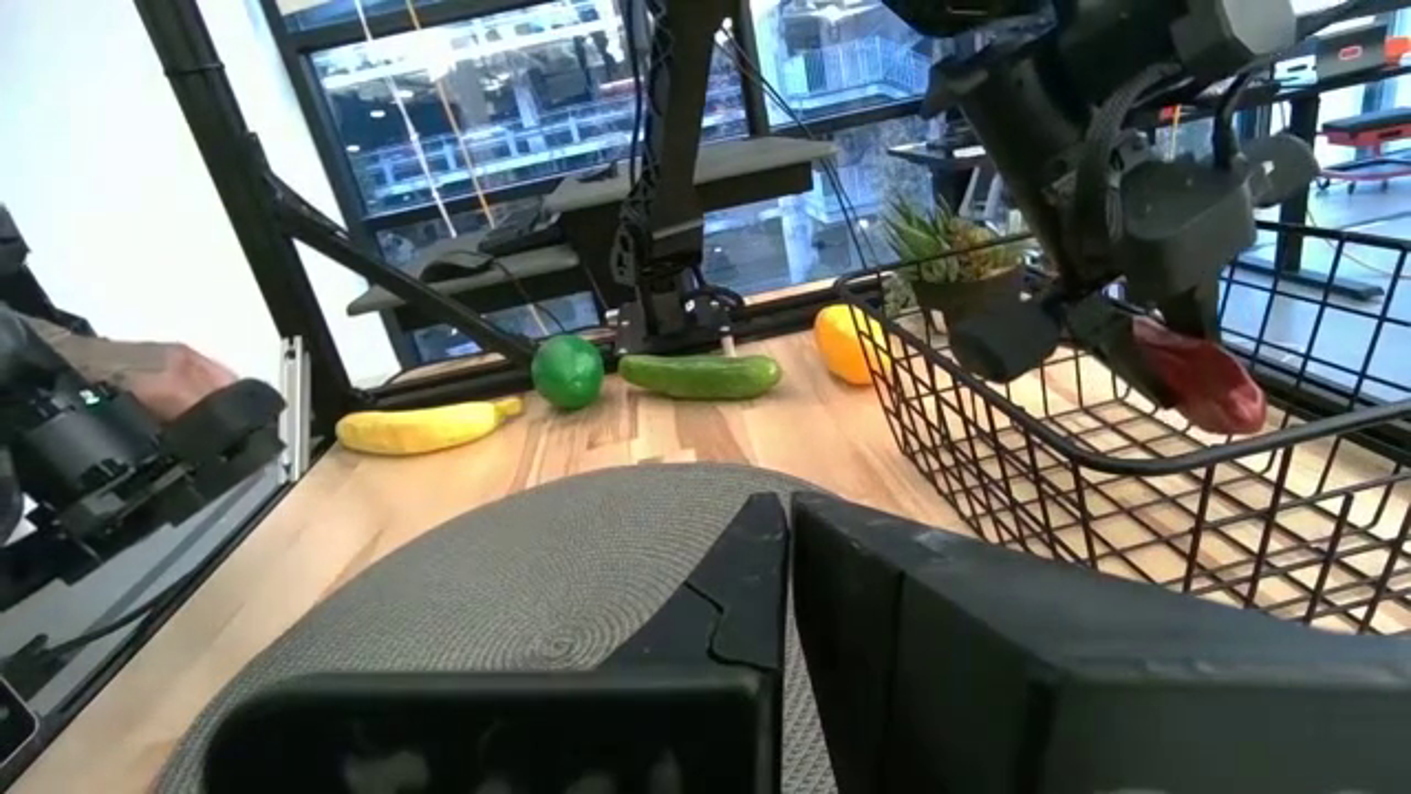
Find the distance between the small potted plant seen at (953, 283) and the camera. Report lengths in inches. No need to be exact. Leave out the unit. 25
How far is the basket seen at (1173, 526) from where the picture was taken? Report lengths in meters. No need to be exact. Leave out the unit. 0.36
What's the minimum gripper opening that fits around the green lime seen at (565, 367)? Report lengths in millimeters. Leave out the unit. 66
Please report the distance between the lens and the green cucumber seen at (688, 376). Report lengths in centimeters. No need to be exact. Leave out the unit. 63
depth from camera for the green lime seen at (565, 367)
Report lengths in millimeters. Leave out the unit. 654
